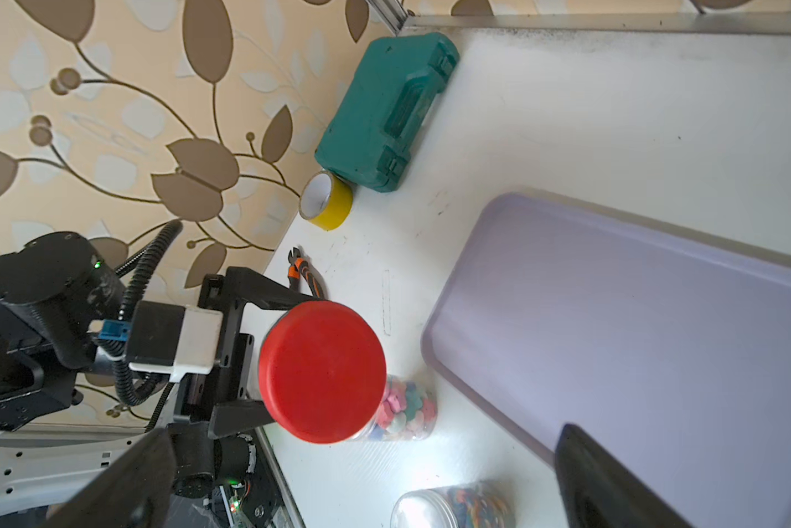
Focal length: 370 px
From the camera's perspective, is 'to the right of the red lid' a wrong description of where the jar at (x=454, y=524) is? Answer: no
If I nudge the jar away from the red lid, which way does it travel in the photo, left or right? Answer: right
